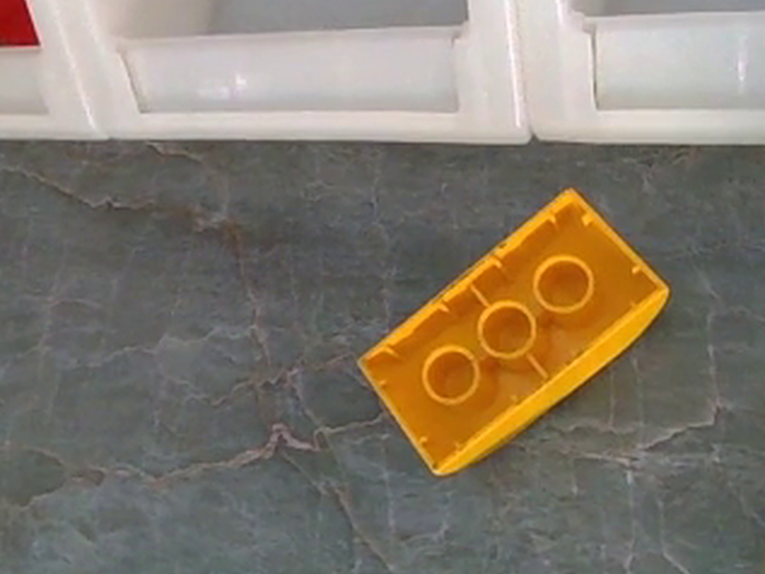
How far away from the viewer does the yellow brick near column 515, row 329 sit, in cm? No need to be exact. 21
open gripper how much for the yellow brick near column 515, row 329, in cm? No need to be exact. 3
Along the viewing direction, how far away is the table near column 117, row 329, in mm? 279
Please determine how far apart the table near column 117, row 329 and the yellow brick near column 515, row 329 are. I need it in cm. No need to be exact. 12
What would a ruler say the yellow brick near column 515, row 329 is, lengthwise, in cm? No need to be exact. 6
